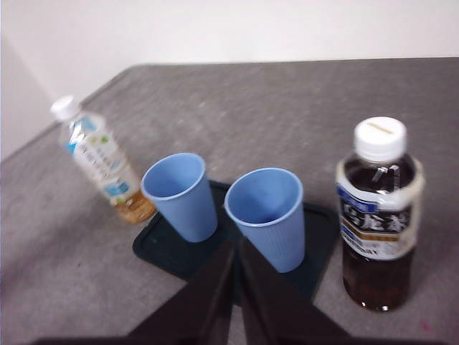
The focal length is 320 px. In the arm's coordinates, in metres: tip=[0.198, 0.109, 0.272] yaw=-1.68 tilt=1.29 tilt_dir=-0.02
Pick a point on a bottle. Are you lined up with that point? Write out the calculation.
Bottle: pixel (380, 179)
Where the gripper would land if lowered straight down: below the picture
Offset right in the picture ≈ 0.083 m
Offset up in the picture ≈ 0.095 m
Picture right, in the arm's axes = (cos(yaw), sin(yaw)) = (cos(-1.68), sin(-1.68)) = (-0.109, -0.994)
Picture up, in the arm's axes = (-sin(yaw), cos(yaw)) = (0.994, -0.109)
Move = offset right × picture right + offset up × picture up = 0.083 × (-0.109, -0.994) + 0.095 × (0.994, -0.109) = (0.085, -0.093) m
Goal = tip + move = (0.198, 0.109) + (0.085, -0.093) = (0.283, 0.016) m
Length of the move = √(0.085² + (-0.093)²) = 0.126 m
Lined up (within 0.02 m)? 0.126 ≥ 0.02, so no
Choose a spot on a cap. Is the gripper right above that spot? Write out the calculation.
Cap: pixel (380, 136)
Where the gripper would land if lowered straight down: below the picture
Offset right in the picture ≈ 0.088 m
Offset up in the picture ≈ 0.108 m
Picture right, in the arm's axes = (cos(yaw), sin(yaw)) = (cos(-1.68), sin(-1.68)) = (-0.109, -0.994)
Picture up, in the arm's axes = (-sin(yaw), cos(yaw)) = (0.994, -0.109)
Move = offset right × picture right + offset up × picture up = 0.088 × (-0.109, -0.994) + 0.108 × (0.994, -0.109) = (0.098, -0.099) m
Goal = tip + move = (0.198, 0.109) + (0.098, -0.099) = (0.296, 0.010) m
Length of the move = √(0.098² + (-0.099)²) = 0.139 m
Lined up (within 0.02 m)? 0.139 ≥ 0.02, so no
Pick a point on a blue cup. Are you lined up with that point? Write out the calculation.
Blue cup: pixel (174, 183)
Where the gripper would land if lowered straight down: below the picture
Offset right in the picture ≈ -0.135 m
Offset up in the picture ≈ 0.261 m
Picture right, in the arm's axes = (cos(yaw), sin(yaw)) = (cos(-1.68), sin(-1.68)) = (-0.109, -0.994)
Picture up, in the arm's axes = (-sin(yaw), cos(yaw)) = (0.994, -0.109)
Move = offset right × picture right + offset up × picture up = -0.135 × (-0.109, -0.994) + 0.261 × (0.994, -0.109) = (0.274, 0.106) m
Goal = tip + move = (0.198, 0.109) + (0.274, 0.106) = (0.472, 0.215) m
Length of the move = √(0.274² + 0.106²) = 0.294 m
Lined up (within 0.02 m)? 0.294 ≥ 0.02, so no
